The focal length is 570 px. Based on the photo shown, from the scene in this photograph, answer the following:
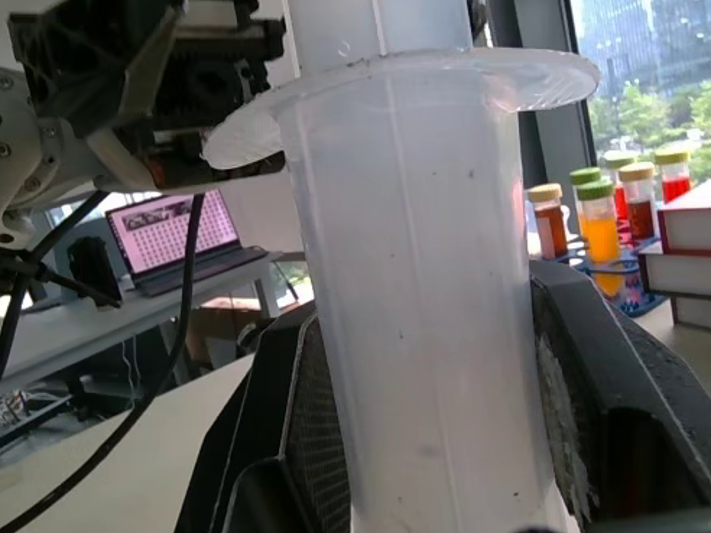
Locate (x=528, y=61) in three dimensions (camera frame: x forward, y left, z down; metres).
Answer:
(0.073, -0.022, -0.027)

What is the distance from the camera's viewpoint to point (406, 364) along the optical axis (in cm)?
7.8

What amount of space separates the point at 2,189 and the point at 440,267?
8.45 inches

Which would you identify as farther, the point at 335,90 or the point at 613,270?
the point at 613,270

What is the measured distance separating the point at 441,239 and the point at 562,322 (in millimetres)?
19

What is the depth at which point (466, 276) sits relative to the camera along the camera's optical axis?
0.078 meters

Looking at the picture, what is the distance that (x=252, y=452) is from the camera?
0.063 meters

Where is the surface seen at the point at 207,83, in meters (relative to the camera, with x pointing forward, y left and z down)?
(0.172, 0.044, -0.055)

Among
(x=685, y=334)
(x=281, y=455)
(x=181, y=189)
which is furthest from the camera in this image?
(x=685, y=334)

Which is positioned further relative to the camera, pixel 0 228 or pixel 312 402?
pixel 0 228

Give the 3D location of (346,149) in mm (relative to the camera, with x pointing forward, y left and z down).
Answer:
(76, 1, -15)

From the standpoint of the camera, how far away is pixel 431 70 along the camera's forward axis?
7.2cm

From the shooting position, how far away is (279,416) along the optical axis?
69 mm

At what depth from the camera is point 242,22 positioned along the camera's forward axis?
0.552ft

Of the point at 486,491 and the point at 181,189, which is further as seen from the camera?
the point at 181,189

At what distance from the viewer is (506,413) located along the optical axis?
8.1 cm

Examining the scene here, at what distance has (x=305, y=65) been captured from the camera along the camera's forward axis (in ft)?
0.272

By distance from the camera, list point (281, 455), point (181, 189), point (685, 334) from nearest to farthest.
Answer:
point (281, 455) → point (181, 189) → point (685, 334)

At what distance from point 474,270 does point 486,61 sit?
2.7cm

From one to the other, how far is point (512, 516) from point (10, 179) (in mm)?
225

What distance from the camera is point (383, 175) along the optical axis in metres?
0.075

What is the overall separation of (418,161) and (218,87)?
118 millimetres
